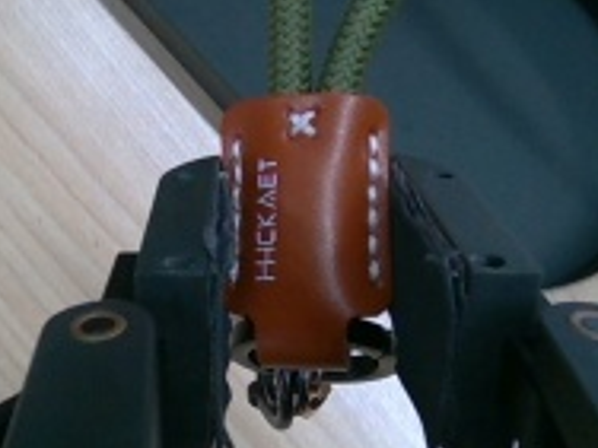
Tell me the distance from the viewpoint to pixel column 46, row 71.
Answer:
25.7 cm or so.
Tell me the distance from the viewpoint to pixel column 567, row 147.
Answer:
27.7 cm or so.
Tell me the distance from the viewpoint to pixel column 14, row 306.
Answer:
23.8 cm or so.
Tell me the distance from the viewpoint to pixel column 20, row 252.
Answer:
24.2 cm or so.
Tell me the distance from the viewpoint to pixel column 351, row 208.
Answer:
9.3 cm or so.
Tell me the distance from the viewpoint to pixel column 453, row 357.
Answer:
8.0 cm or so.
